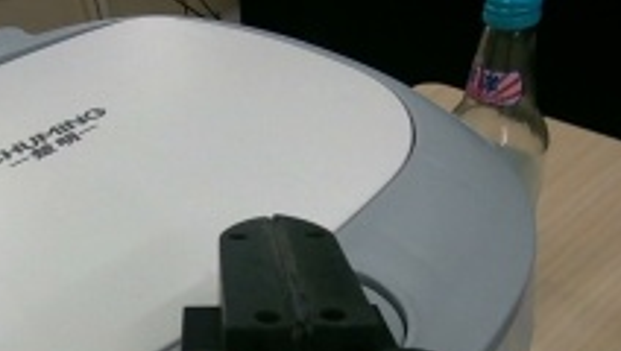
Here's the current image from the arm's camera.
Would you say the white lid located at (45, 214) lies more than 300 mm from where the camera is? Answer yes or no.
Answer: no
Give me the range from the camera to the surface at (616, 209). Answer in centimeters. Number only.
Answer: 54.5
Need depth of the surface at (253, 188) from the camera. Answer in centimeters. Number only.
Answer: 14.4
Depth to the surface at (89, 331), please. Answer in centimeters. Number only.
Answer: 9.5
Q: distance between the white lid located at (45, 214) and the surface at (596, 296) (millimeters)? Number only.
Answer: 421
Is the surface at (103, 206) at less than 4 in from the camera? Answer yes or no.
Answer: no
